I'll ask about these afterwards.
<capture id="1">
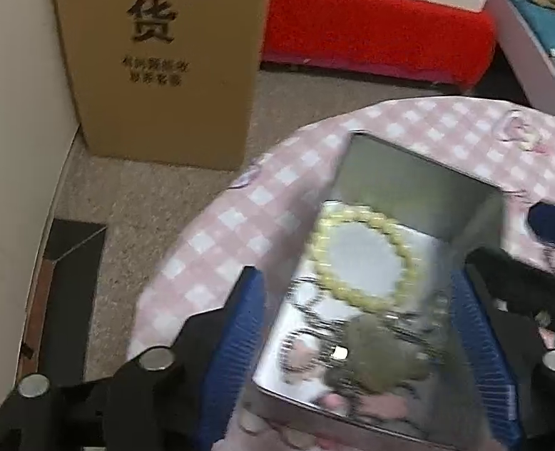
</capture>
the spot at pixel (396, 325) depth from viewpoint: 240 mm
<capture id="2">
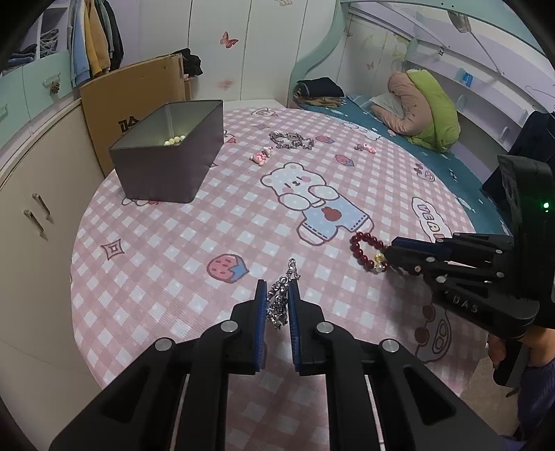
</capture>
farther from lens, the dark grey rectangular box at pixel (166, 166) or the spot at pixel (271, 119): the spot at pixel (271, 119)
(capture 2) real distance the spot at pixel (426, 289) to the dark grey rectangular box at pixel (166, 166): 275 mm
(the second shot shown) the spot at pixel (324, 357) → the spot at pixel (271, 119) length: 402 mm
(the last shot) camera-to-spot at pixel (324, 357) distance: 65 mm
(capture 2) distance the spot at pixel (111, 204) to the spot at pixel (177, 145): 127 mm
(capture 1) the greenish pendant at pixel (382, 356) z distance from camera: 226 mm
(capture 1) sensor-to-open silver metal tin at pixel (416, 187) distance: 243 mm
